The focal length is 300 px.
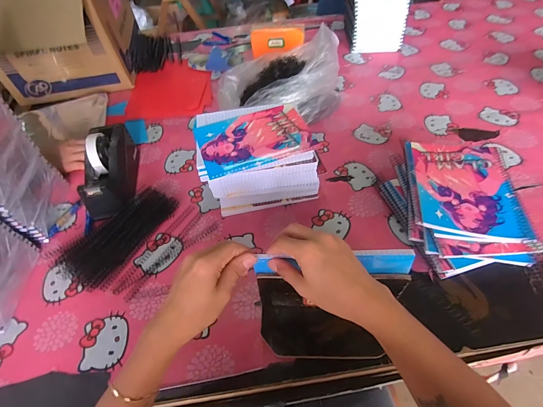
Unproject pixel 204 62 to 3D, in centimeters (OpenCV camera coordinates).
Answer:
(-21.7, -45.5, 97.8)

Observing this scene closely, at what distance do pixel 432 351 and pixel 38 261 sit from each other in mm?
661

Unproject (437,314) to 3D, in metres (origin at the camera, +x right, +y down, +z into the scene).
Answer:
(0.255, 0.170, 0.465)

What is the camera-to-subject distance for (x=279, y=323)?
18.22 inches

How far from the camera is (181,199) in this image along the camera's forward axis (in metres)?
0.645

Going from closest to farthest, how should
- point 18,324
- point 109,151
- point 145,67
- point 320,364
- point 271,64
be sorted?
1. point 320,364
2. point 18,324
3. point 109,151
4. point 271,64
5. point 145,67

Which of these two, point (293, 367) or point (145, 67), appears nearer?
point (293, 367)

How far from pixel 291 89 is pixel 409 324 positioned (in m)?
0.550

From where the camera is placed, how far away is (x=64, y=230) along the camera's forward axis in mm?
623

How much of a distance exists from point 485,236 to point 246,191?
38.7 cm

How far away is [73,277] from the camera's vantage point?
0.540m

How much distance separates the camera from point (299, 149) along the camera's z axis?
0.515 metres

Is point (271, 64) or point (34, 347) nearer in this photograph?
point (34, 347)

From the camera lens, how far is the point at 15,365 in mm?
465

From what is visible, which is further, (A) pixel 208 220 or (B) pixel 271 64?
(B) pixel 271 64

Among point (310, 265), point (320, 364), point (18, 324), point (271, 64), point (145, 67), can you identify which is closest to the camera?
point (310, 265)

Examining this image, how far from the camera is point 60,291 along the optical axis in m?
0.536

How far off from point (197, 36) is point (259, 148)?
91.1 centimetres

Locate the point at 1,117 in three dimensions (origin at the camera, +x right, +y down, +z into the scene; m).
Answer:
(-0.464, -0.147, 0.520)

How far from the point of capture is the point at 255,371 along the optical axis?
437mm

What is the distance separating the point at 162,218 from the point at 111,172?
141mm

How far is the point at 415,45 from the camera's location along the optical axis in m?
1.021

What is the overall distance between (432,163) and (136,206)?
57.6 centimetres
